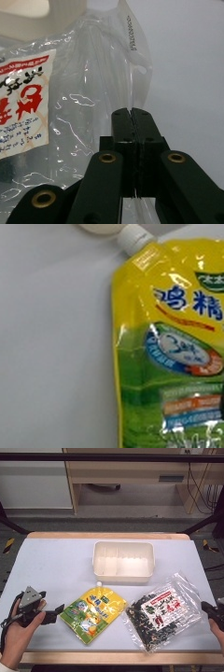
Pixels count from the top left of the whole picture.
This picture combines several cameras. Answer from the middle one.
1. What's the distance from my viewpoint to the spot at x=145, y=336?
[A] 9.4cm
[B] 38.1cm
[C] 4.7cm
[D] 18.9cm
[D]
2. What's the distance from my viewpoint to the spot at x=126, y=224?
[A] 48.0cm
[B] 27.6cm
[B]
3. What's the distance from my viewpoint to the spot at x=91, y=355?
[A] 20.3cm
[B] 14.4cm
[A]
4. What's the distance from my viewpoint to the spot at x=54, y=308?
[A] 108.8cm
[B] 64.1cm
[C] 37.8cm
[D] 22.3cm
[D]
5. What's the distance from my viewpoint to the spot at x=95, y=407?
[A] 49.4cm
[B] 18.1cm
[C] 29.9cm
[B]
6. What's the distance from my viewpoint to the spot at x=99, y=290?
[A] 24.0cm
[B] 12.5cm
[A]
